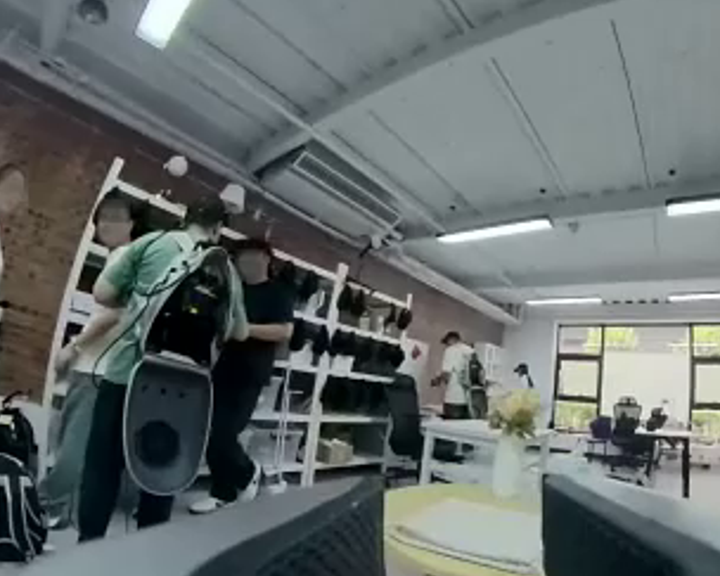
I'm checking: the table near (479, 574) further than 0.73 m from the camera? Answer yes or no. No
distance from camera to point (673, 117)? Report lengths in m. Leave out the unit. 1.66
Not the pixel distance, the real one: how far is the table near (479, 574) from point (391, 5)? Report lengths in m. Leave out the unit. 2.39
